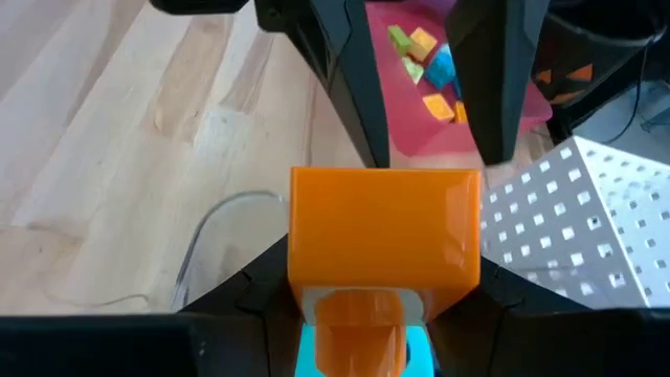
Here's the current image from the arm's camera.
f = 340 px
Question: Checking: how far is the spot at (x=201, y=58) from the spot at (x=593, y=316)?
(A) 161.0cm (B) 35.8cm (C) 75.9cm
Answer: (B) 35.8cm

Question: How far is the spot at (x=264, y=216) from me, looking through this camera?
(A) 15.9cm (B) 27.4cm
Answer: (B) 27.4cm

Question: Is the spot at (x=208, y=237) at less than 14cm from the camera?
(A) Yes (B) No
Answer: (B) No

